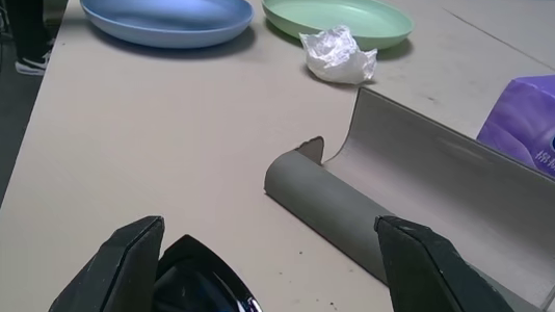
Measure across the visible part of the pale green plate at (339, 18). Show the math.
True size ~ 18.9 cm
Edge pixels: (263, 4), (410, 31)
Size in pixels = sqrt((410 - 263)**2 + (31 - 4)**2) = 149 px
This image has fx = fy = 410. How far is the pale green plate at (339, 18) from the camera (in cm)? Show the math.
Distance = focal length * true size / size in pixels = 410 * 18.9 / 149 = 52.0 cm
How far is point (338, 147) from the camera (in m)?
0.318
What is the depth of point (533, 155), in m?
0.286
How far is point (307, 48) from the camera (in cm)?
39.7
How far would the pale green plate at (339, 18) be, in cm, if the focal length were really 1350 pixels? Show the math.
Distance = focal length * true size / size in pixels = 1350 * 18.9 / 149 = 171.2 cm
